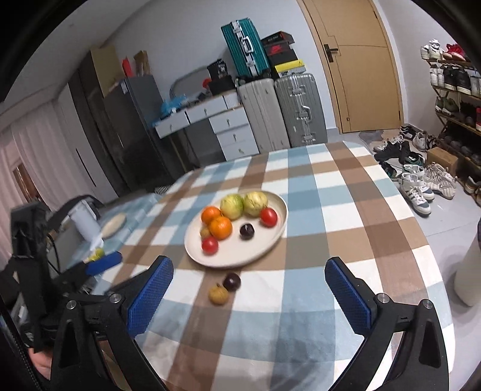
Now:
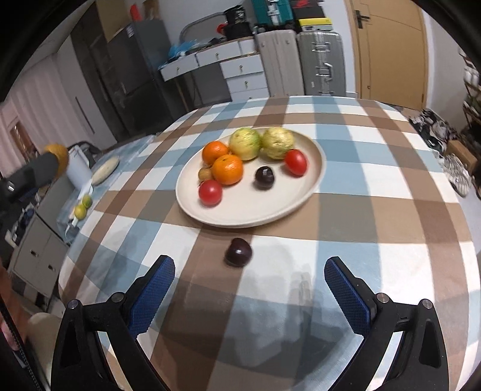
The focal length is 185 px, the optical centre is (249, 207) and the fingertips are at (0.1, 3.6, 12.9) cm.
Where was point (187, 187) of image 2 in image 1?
[193, 242]
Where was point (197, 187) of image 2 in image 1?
[200, 242]
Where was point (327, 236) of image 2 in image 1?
[292, 266]
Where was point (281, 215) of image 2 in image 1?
[259, 255]
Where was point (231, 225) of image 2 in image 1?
[226, 265]
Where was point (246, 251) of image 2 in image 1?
[237, 280]
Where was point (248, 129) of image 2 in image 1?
[233, 195]
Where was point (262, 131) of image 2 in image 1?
[243, 196]
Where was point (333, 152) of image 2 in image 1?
[300, 203]
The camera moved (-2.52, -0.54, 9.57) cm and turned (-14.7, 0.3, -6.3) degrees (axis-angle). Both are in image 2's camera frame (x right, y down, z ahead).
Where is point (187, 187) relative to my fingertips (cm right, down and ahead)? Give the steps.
Match in image 1: (193, 242)
Lens distortion: small
Without the rotation = (193, 242) rotated by (14.7, -0.3, 6.3) degrees = (192, 188)
Disparity in x = 192 - 187 = 5 px, too small to triangulate
Depth ≈ 26.0 cm
Right of the camera ≈ -9.1 cm
Down from the camera ≈ -3.0 cm
Offset = (right, down, depth) - fingertips = (-9.1, -3.0, 26.0) - (0.1, 3.6, 12.9) = (-9.2, -6.6, 13.1) cm
If I closed now, would that point be between the fingertips? no
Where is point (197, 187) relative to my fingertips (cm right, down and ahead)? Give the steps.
Match in image 1: (200, 242)
Lens distortion: small
Without the rotation = (200, 242) rotated by (14.7, -0.3, 6.3) degrees = (199, 189)
Disparity in x = 199 - 197 = 2 px, too small to triangulate
Depth ≈ 26.5 cm
Right of the camera ≈ -7.7 cm
Down from the camera ≈ -3.0 cm
Offset = (right, down, depth) - fingertips = (-7.7, -3.0, 26.5) - (0.1, 3.6, 12.9) = (-7.8, -6.6, 13.6) cm
If I closed now, would that point be between the fingertips? no
